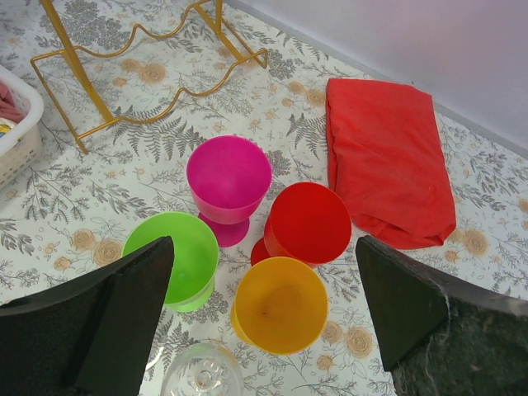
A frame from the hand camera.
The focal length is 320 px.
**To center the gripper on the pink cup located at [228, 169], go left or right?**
Left

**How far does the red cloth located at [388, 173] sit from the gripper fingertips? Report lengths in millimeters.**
407 millimeters

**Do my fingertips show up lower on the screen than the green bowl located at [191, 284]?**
No

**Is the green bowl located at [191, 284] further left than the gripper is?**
Yes

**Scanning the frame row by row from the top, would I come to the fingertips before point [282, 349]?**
Yes

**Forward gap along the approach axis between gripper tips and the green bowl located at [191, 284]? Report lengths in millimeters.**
55 millimeters

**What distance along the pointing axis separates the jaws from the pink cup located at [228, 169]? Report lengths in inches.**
7.5 inches

